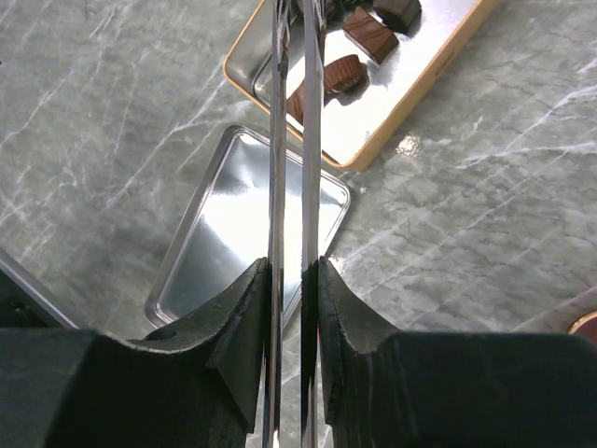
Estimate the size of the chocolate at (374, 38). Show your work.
Actual span ≈ 3.6 cm
Edge pixels: (350, 17), (389, 52)
Span in the image = √((389 − 350)² + (52 − 17)²) = 52 px
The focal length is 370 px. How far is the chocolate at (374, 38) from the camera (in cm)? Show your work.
Distance from the camera = focal length × actual span / span in the image = 370 × 3.6 / 52 = 25.6 cm
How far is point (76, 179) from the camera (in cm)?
36.2
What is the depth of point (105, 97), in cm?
34.4
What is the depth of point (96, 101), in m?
0.348
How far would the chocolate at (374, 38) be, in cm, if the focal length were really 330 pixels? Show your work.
Distance from the camera = focal length × actual span / span in the image = 330 × 3.6 / 52 = 22.8 cm
